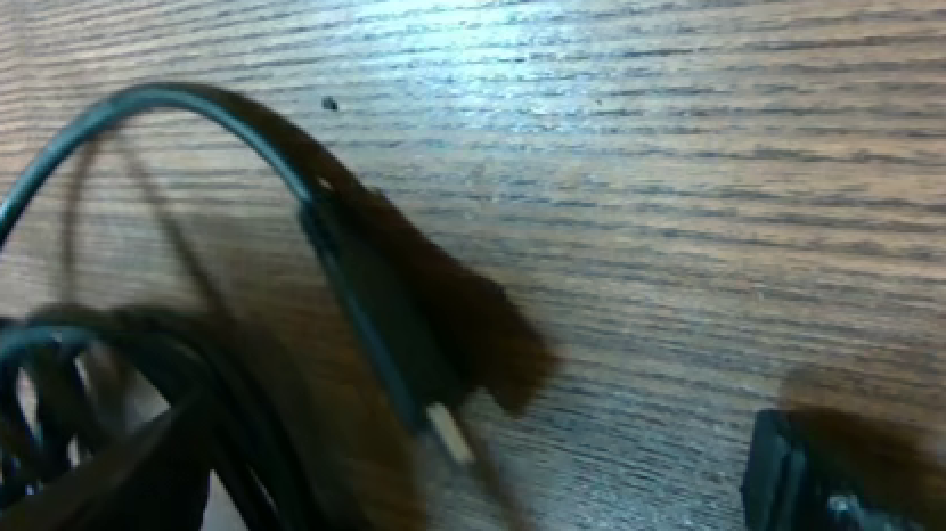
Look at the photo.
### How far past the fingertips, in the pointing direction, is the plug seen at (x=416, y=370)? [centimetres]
Around 2.4 cm forward.

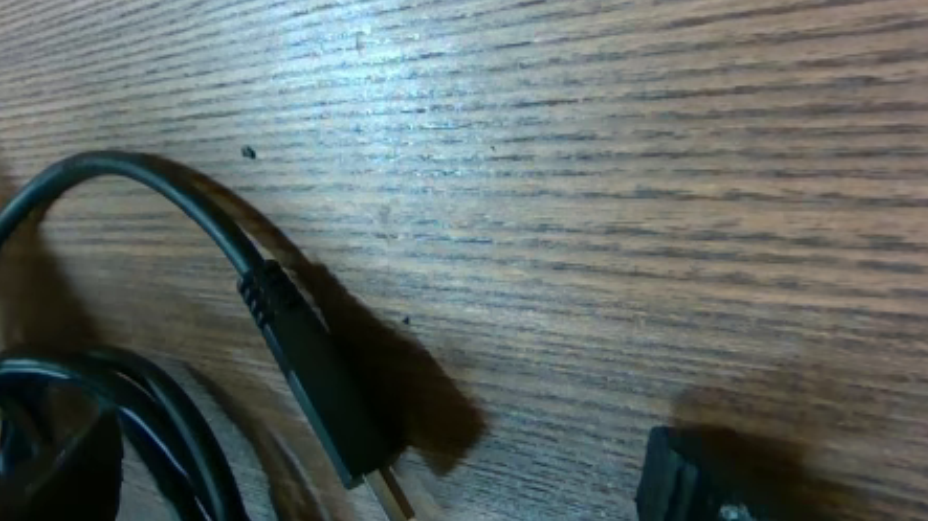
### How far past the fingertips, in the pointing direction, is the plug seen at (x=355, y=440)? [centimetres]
Around 1.9 cm forward.

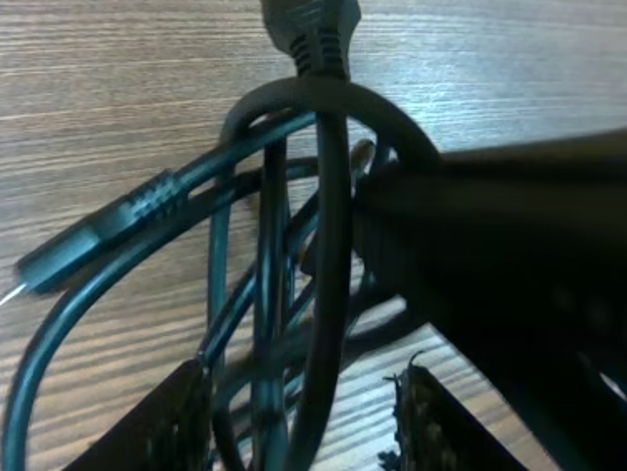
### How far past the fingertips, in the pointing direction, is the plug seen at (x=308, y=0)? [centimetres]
Around 4.3 cm forward.

